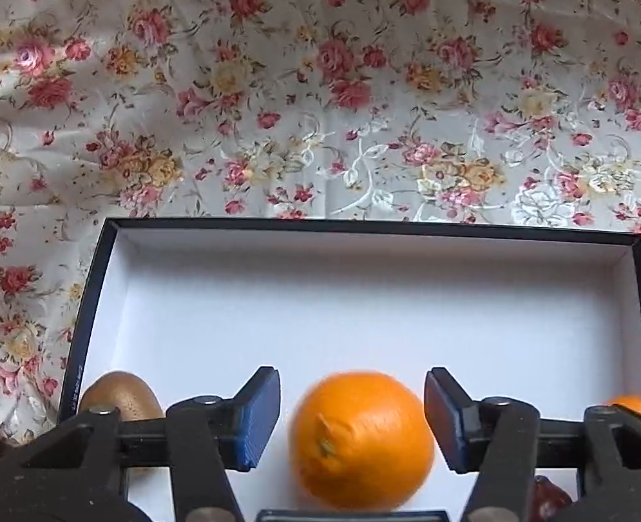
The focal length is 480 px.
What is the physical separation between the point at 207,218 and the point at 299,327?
83 millimetres

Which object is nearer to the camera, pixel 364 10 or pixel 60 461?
pixel 60 461

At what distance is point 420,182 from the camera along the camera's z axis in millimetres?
316

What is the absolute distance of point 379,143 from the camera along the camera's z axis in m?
0.338

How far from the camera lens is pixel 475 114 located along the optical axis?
1.109ft

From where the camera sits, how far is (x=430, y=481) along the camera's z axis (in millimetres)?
227

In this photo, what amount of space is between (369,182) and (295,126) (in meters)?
0.077

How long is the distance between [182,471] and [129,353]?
0.779 ft

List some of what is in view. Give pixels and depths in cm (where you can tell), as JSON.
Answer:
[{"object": "kiwi", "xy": [120, 403]}, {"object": "white floor", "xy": [368, 297], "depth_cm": 27.7}]

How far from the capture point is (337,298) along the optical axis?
280 millimetres

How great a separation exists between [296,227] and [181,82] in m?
0.152

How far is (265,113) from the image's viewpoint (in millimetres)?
354

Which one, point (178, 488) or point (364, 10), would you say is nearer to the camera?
point (178, 488)

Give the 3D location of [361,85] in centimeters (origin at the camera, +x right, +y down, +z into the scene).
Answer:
(2.9, -13.2, 34.5)

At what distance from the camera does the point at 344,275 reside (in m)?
0.285

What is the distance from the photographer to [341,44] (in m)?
0.329

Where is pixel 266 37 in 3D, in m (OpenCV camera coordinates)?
(-0.041, -0.162, 0.322)
